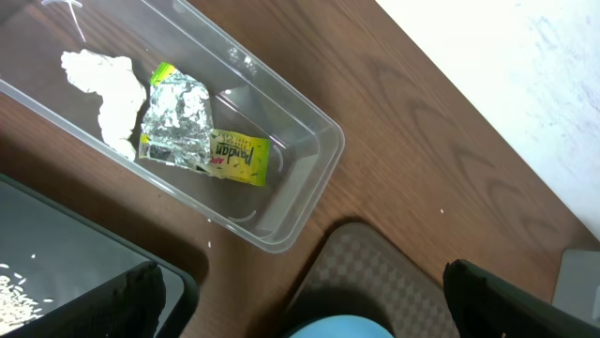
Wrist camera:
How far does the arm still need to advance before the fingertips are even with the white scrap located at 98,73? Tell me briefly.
Close to 0.211 m.

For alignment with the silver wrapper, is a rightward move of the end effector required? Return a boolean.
False

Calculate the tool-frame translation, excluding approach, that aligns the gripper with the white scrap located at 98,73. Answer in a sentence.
The gripper should go 0.183 m left and 0.030 m up.

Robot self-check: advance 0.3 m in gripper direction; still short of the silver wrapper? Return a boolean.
False

